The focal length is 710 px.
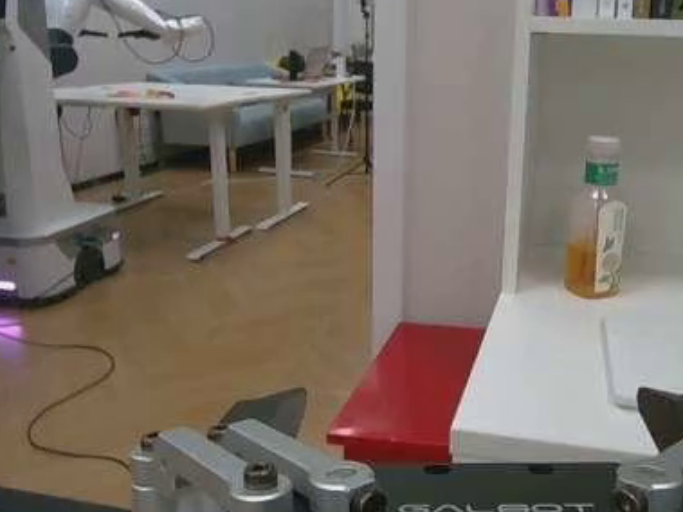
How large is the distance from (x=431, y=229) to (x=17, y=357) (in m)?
1.862

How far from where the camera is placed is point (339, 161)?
18.714 ft

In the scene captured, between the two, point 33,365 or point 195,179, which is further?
point 195,179

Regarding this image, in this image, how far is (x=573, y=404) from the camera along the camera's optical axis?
0.630 meters

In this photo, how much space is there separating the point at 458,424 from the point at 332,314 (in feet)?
7.181

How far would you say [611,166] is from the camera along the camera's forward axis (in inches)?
32.92

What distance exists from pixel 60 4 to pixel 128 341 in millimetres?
1448

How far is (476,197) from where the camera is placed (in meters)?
1.127

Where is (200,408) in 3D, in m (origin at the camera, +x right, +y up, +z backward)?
(-0.406, -0.447, -2.162)

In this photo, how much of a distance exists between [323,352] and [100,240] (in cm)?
128.2

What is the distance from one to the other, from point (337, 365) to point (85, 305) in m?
1.173

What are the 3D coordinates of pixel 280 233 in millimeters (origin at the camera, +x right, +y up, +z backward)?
(-318, 121, -3873)

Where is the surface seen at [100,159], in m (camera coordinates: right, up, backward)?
(-1.602, 0.650, -4.984)

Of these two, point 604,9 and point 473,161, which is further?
point 473,161

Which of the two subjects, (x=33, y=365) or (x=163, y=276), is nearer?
(x=33, y=365)

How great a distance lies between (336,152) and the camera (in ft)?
19.836

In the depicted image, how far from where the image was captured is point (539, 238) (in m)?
1.103

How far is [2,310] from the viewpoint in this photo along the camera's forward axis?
115.32 inches

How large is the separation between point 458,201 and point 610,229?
0.330m

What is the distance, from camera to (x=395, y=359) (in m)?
1.081

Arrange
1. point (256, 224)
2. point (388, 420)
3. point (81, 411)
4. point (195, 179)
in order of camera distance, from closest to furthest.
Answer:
point (388, 420) < point (81, 411) < point (256, 224) < point (195, 179)

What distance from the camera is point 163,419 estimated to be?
2.107 metres

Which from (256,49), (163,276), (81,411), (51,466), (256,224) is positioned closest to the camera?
(51,466)
